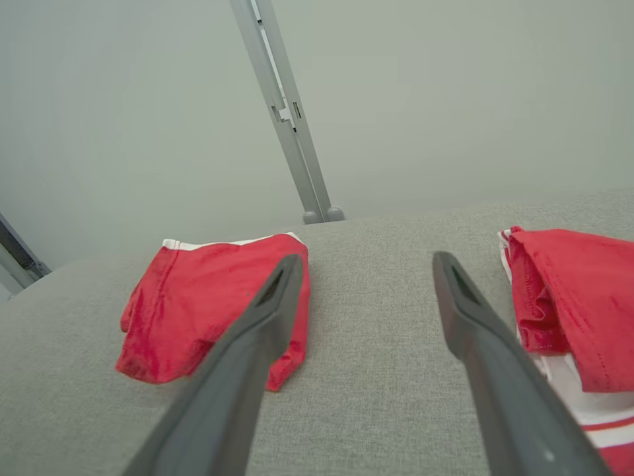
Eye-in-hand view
Depth reading at the spot at pixel (22,319)?
Answer: 50.6 cm
How far into the scene is the spot at pixel (610,114), counting from the camera?
Answer: 56.6 cm
I'm wondering how far the spot at pixel (22,319) is from the spot at pixel (222,391).
Answer: 60.6 cm
How far does the camera sit from the spot at pixel (118,43)?
Answer: 75.4 cm
Check which of the spot at pixel (55,239) and the spot at pixel (222,391) is farther from the camera.
Answer: The spot at pixel (55,239)
How far does the spot at pixel (387,350) lie from the point of view of this shot?
Answer: 25.4 cm
